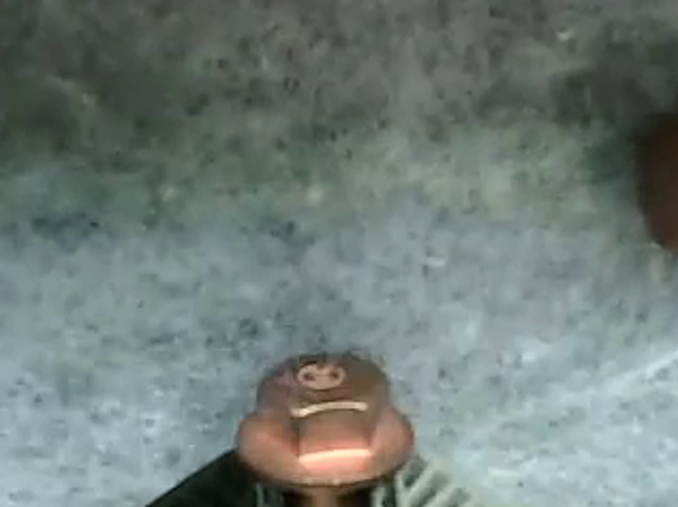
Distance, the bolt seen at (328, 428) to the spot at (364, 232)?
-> 2.3 cm
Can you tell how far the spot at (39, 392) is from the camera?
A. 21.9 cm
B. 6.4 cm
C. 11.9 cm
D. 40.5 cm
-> C
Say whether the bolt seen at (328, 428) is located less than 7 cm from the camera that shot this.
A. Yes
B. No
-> B
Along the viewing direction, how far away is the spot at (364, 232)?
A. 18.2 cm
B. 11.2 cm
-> B
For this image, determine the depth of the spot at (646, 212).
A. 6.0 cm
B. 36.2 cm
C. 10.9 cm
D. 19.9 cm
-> C
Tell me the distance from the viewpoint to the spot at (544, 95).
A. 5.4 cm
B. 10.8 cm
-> B
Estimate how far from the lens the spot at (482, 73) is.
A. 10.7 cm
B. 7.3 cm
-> A
